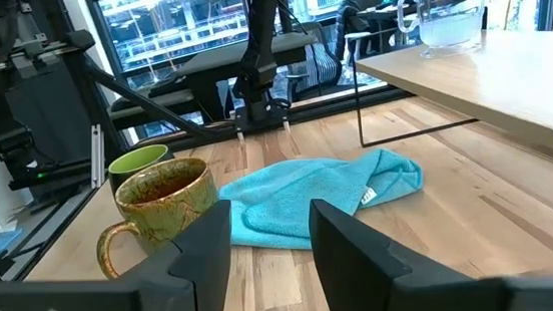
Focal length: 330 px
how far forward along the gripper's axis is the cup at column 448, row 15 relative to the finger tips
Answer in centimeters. 35.9 centimeters.
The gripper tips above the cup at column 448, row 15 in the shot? No.
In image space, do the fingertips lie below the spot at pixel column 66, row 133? Yes.
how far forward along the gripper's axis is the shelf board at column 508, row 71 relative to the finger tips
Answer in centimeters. 21.5 centimeters.
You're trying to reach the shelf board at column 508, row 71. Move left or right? Right.
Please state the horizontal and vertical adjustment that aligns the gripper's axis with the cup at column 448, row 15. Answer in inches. Right: 10.0 inches and up: 3.2 inches.
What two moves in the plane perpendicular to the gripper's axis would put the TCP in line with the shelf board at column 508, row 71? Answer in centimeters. Right: 23.8 centimeters and up: 2.4 centimeters.
